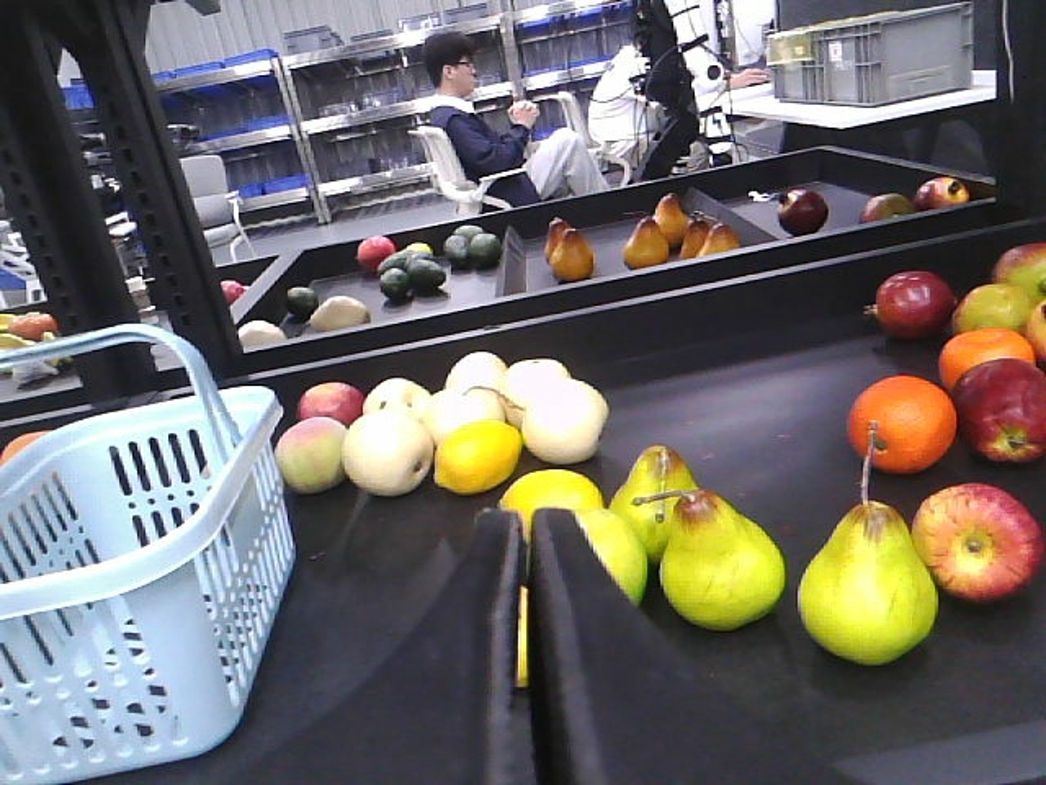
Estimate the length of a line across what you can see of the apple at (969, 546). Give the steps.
Actual size: about 6.5 cm
Opposite edges: (932, 572), (1025, 508)
Size in pixels = sqrt((1025 - 932)^2 + (572 - 508)^2) = 113 px
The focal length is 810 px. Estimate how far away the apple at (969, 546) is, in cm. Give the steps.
Depth = focal length * actual size / size in pixels = 810 * 6.5 / 113 = 46.6 cm
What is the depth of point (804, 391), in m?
0.821
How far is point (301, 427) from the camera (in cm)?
82.3
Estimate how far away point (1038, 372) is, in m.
0.626
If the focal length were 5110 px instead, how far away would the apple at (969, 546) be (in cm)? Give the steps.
Depth = focal length * actual size / size in pixels = 5110 * 6.5 / 113 = 293.9 cm
